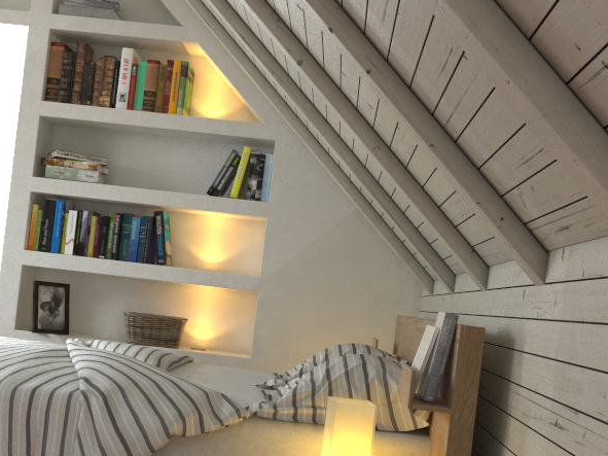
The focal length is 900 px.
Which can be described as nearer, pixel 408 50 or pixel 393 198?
pixel 408 50

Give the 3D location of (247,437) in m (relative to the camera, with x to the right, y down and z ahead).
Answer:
(-0.13, 0.47, 2.01)

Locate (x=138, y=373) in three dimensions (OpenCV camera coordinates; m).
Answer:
(-0.40, 0.35, 2.15)

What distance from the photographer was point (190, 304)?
13.3 feet

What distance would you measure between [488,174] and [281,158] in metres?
2.41

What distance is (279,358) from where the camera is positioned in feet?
12.6

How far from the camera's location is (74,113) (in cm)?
395

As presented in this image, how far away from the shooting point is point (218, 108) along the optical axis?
13.6 feet

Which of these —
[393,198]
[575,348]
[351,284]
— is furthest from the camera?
[351,284]

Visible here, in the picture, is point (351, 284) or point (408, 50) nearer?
point (408, 50)

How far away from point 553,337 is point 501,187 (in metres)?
0.26

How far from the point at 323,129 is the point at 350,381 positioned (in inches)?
37.7

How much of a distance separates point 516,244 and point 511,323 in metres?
0.29

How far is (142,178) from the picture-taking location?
412 cm

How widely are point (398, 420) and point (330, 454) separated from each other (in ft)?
0.96

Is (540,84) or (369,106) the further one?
(369,106)

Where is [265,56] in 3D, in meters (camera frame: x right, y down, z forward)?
(-0.12, -0.53, 2.83)

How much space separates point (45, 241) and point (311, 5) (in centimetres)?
264

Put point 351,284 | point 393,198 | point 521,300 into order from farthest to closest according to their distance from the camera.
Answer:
point 351,284 → point 393,198 → point 521,300

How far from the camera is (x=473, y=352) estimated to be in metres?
1.76

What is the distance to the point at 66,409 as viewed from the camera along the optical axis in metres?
1.98

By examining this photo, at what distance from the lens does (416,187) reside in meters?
2.18

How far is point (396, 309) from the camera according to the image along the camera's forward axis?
383cm
